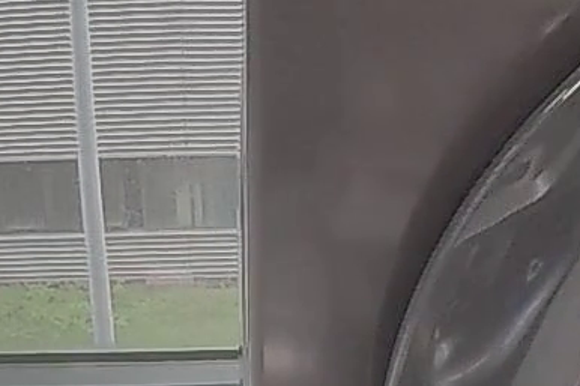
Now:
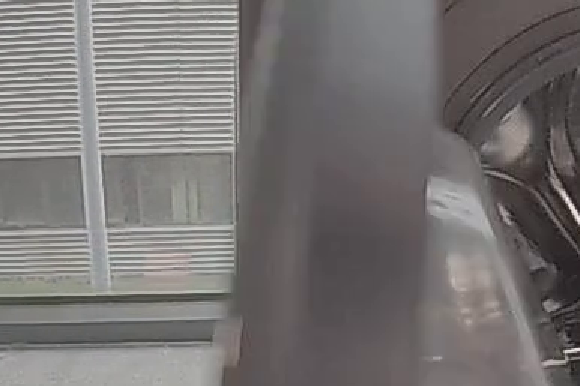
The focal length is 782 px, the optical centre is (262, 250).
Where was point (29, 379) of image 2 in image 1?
out of view
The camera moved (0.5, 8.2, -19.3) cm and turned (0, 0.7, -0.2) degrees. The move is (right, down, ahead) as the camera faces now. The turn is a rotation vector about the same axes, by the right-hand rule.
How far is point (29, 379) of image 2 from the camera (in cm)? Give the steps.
Match in image 1: out of view, so can't triangulate
Depth ≈ 125.3 cm
